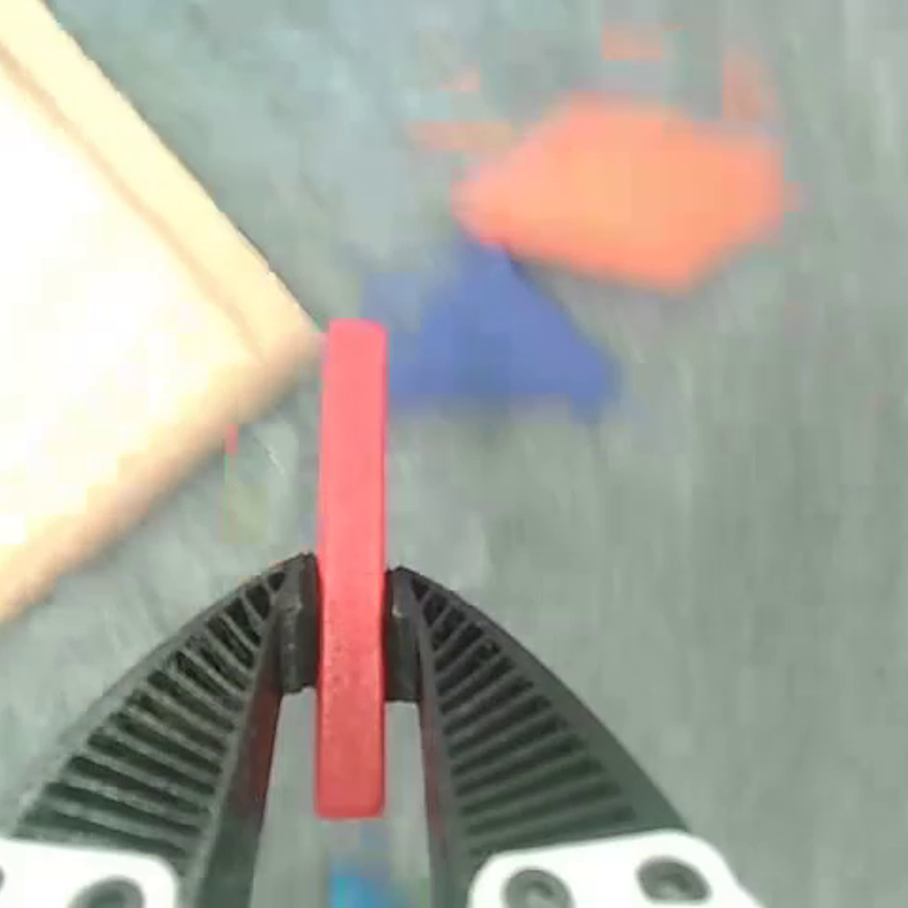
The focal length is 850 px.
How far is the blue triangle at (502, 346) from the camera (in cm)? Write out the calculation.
Real size ≈ 3.3 cm
Endpoints: (499, 405), (507, 256)
Apparent size = √((507 − 499)² + (405 − 256)²) = 149 px
Depth = focal length × real size ÷ apparent size = 850 × 3.3 ÷ 149 = 18.8 cm
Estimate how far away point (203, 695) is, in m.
0.095
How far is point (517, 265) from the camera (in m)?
0.187
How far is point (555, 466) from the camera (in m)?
0.201
